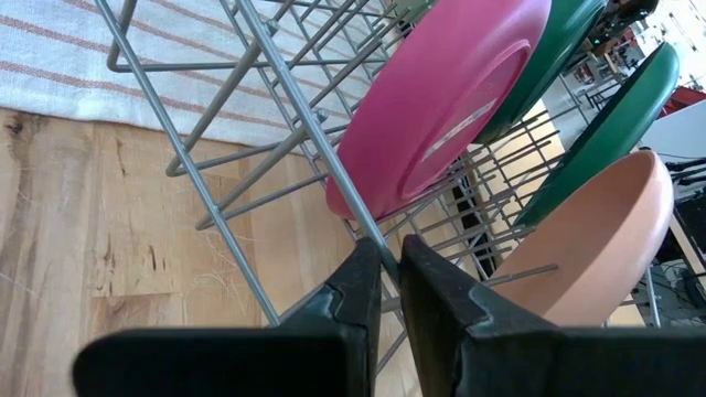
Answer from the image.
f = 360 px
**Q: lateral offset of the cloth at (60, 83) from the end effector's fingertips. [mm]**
left 186mm

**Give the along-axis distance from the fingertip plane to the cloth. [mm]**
126mm

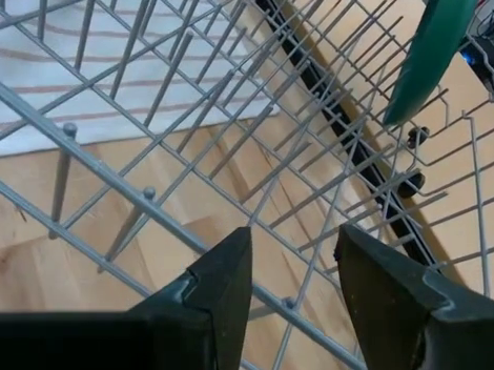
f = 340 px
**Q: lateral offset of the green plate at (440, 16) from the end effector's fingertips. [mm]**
right 155mm

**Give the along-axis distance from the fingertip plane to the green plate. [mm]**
259mm

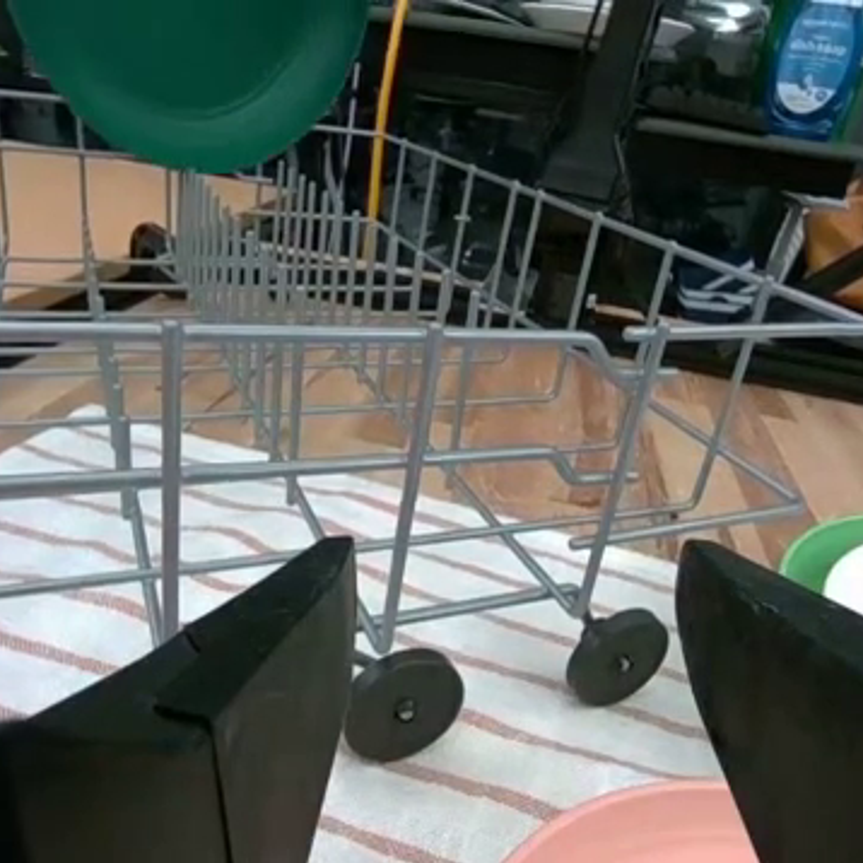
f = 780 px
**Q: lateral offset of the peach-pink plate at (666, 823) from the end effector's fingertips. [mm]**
right 56mm

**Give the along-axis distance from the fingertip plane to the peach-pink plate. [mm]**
70mm

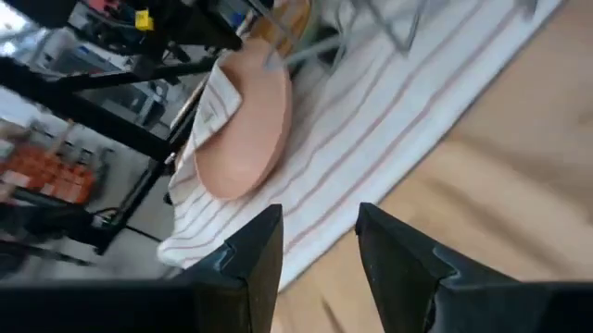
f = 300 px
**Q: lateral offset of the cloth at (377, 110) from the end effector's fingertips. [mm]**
right 61mm

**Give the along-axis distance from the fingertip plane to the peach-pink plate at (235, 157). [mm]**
266mm

